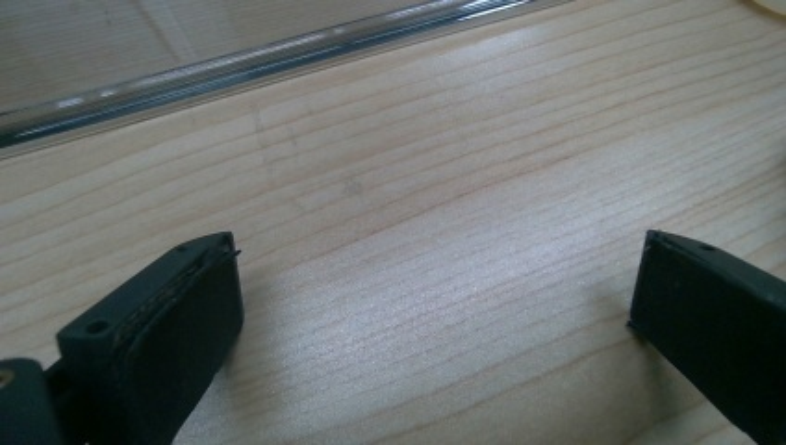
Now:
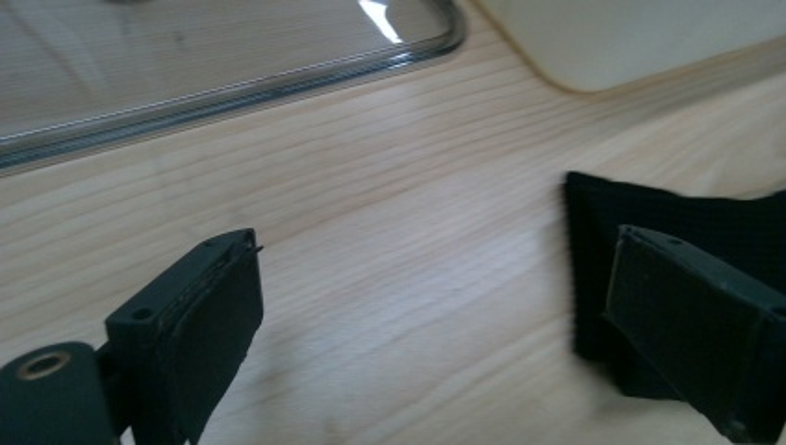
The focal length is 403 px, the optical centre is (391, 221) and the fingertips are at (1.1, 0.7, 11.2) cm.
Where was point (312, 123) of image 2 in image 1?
[440, 69]
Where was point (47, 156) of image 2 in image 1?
[138, 110]
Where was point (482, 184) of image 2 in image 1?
[675, 150]
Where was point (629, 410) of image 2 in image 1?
out of view
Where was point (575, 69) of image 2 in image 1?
out of view
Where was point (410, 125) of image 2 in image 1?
[567, 71]
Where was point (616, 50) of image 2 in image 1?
out of view
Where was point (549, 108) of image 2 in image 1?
[765, 46]
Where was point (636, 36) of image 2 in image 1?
out of view
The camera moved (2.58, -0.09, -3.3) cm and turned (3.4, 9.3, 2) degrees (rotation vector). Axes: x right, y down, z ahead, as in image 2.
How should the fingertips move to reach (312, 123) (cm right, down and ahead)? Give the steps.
Same point in image 1: (440, 69)
Lens distortion: small
With the camera's turn undone = (440, 69) rotated by (-3.4, -9.3, -2) degrees = (369, 96)
Shift in x = 369 - 312 = 57 px
Pixels from centre = 369 - 391 = -22 px
Depth = (focal length · move right - pixels from centre · move ahead) / shift = (403 · 2.58 - (-22) · (-3.3)) / 57 = (1039.74 - 72.6) / 57 = 967.14 / 57 = 17.0 cm
Right of the camera = (x - centre x) · depth / focal length = (312 - 391) · 17.0 / 403 = -3.3 cm
Down from the camera = (y - centre y) · depth / focal length = (123 - 221) · 17.0 / 403 = -4.1 cm
Offset = (right, down, depth) - fingertips = (-3.3, -4.1, 17.0) - (1.1, 0.7, 11.2) = (-4.4, -4.8, 5.8) cm
Would closing now pinch that exact spot? no
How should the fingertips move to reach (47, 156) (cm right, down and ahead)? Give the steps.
Same point in image 1: (138, 110)
Lens distortion: small
With the camera's turn undone = (138, 110) rotated by (-3.4, -9.3, -2) degrees = (36, 134)
Shift in y = 134 - 156 = -22 px
Pixels from centre = 134 - 221 = -87 px
Depth = (focal length · move down - pixels from centre · move ahead) / shift = (403 · (-0.09) - (-87) · (-3.3)) / (-22) = (-36.27 - 287.1) / (-22) = -323.37 / (-22) = 14.7 cm
Right of the camera ≈ -12.7 cm
Down from the camera ≈ -2.4 cm
Offset = (right, down, depth) - fingertips = (-12.7, -2.4, 14.7) - (1.1, 0.7, 11.2) = (-13.8, -3.1, 3.5) cm
Would closing now pinch that exact spot? no
